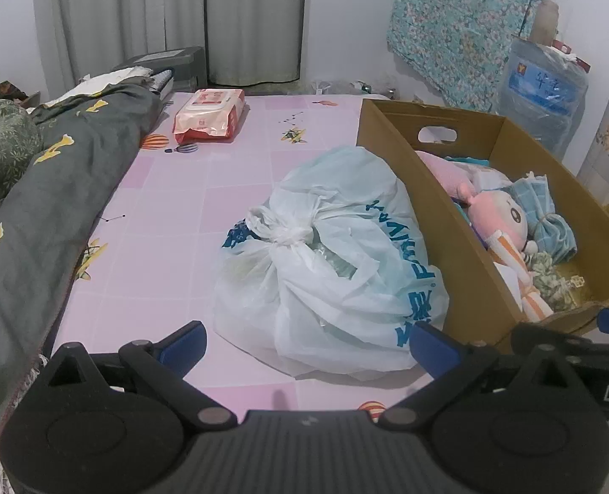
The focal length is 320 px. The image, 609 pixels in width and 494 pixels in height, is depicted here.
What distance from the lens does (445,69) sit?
4.265 ft

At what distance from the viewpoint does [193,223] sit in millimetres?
381

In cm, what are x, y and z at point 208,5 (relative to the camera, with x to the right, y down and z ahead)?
(-70.3, -176.5, 171.1)

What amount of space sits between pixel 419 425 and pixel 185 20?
2.583 meters

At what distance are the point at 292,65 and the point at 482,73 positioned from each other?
1.523m

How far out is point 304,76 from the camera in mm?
2096

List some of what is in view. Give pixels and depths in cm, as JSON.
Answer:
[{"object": "dark grey blanket", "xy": [51, 199], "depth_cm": 31.2}, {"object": "pink wipes pack", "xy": [210, 114], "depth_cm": 51.9}]

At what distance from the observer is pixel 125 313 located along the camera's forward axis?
27.8cm

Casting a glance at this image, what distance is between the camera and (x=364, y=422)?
57mm

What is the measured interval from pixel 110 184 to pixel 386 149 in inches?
15.41

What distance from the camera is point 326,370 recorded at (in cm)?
22.7

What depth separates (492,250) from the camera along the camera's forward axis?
28.3 cm

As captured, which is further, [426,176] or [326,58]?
[326,58]

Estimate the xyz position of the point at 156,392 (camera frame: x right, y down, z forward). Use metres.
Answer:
(-0.037, 0.036, 0.066)

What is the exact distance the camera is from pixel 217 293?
262 mm

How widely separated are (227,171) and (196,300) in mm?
241

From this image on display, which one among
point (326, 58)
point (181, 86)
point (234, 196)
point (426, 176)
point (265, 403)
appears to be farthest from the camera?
point (326, 58)

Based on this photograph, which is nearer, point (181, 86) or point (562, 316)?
point (562, 316)
